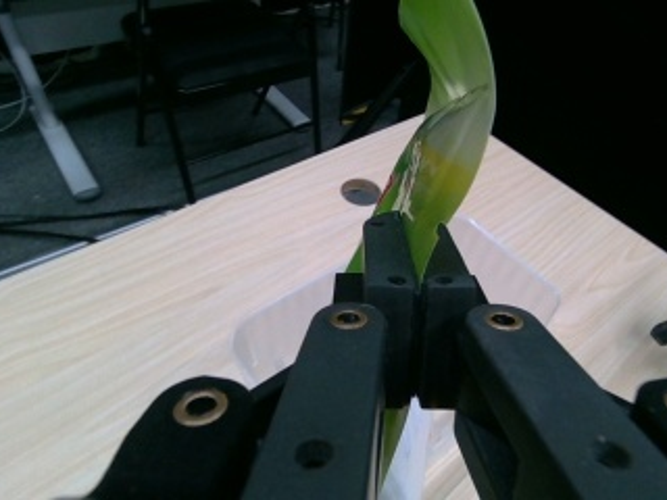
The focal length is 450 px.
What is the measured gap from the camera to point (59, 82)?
5.726 ft

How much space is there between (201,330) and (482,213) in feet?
1.128

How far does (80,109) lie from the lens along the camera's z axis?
5.405 ft

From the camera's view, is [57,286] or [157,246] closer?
[57,286]

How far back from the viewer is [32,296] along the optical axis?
41.6cm

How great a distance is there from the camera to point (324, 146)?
1.585 m

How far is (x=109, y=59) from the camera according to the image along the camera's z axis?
1892mm

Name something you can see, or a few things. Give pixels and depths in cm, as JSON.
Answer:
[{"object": "container", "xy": [272, 334], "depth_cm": 33.6}]

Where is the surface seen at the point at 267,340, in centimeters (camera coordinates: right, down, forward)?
(-4.7, 6.6, 33.4)

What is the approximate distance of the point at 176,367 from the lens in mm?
381

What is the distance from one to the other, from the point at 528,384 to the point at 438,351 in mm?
26

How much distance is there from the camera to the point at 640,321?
0.446 meters

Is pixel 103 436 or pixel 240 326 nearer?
pixel 240 326

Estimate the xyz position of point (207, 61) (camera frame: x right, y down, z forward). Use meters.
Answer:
(-0.301, -0.454, 1.105)

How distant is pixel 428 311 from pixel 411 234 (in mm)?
30

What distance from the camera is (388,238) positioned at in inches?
4.12

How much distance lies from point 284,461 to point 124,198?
1.469 m

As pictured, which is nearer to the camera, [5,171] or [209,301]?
[209,301]
